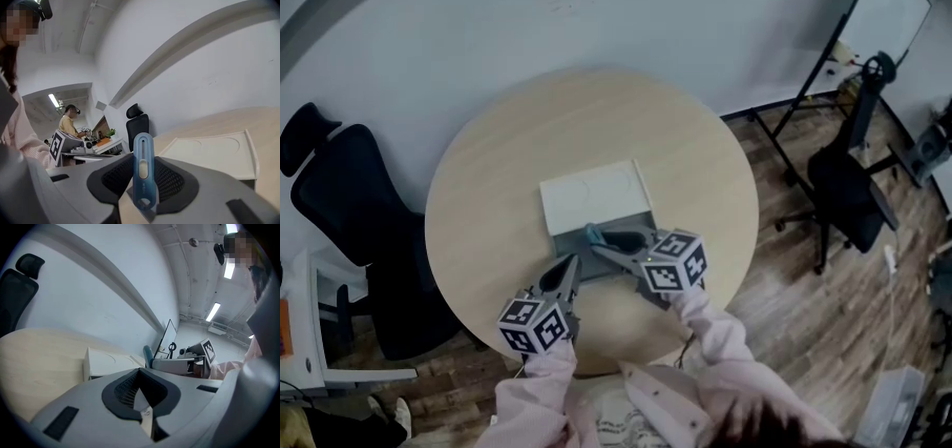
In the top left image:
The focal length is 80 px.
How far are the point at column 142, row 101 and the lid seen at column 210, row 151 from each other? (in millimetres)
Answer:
They're about 977 millimeters apart.
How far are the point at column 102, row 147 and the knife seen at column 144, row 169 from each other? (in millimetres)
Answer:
They're about 1281 millimeters apart.
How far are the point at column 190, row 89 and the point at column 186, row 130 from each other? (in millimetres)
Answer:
They're about 375 millimeters apart.
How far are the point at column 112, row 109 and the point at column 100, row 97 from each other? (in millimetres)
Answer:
They're about 348 millimeters apart.
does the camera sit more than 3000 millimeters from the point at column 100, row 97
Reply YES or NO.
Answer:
NO
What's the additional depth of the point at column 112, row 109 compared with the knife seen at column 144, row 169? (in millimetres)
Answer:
By about 1473 millimeters.
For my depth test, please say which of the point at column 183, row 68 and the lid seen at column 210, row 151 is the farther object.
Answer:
My answer is the point at column 183, row 68.
